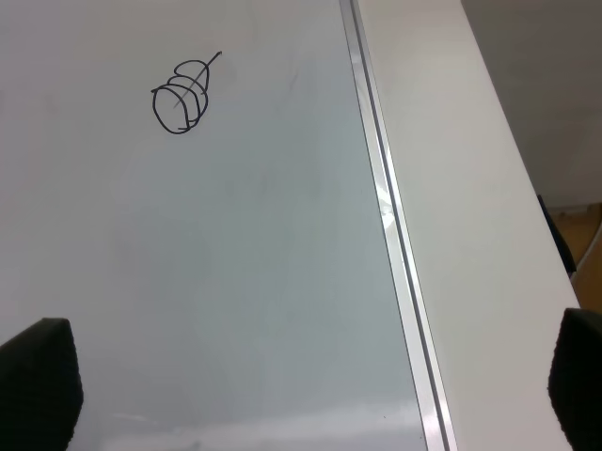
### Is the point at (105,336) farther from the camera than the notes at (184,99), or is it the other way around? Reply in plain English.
Seen from the camera, of the point at (105,336) and the notes at (184,99) the further one is the notes at (184,99).

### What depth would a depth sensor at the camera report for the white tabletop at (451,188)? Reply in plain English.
Seen from the camera, the white tabletop at (451,188) lies at a depth of 43.5 cm.

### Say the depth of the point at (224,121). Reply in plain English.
From the viewpoint of this photo, the point at (224,121) is 46.2 cm away.

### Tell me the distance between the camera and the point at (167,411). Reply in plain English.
The camera is separated from the point at (167,411) by 34.6 cm.

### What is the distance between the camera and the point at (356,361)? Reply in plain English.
The estimated depth of the point at (356,361) from the camera is 36.3 cm.

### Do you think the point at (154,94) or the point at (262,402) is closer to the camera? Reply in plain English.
Out of the point at (154,94) and the point at (262,402), closest to the camera is the point at (262,402).

